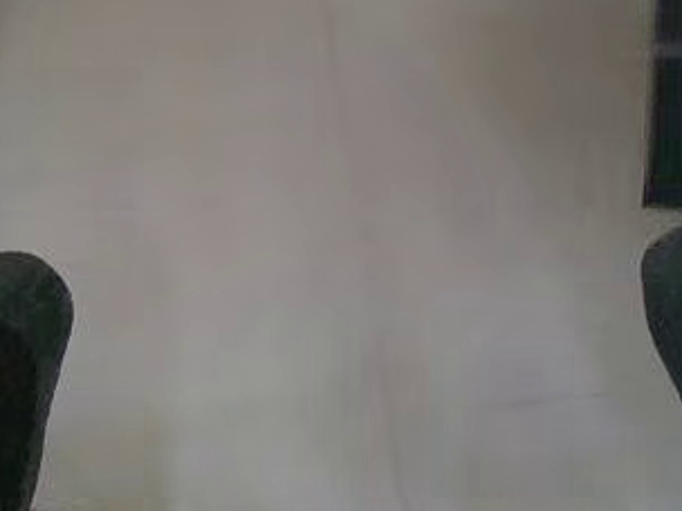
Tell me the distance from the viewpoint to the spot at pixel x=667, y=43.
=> 81 centimeters
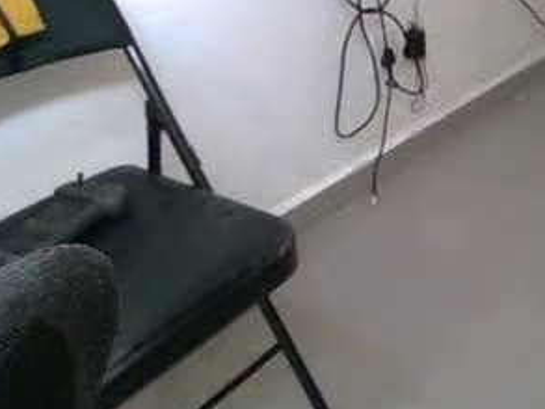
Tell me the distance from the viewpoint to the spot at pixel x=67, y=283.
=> 9 centimeters
